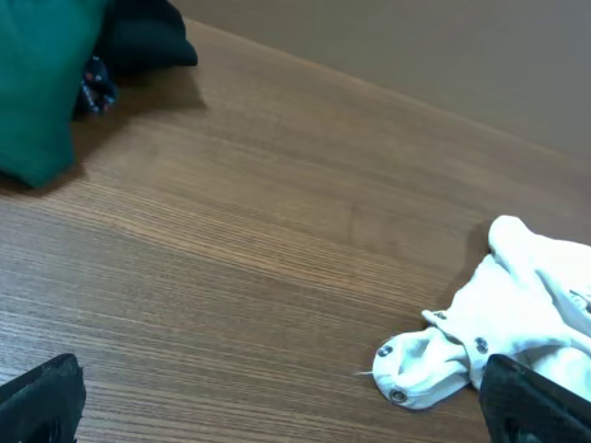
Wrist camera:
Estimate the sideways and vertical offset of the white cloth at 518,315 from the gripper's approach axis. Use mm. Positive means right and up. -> (+157, -102)
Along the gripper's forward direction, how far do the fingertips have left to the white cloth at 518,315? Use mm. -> 153
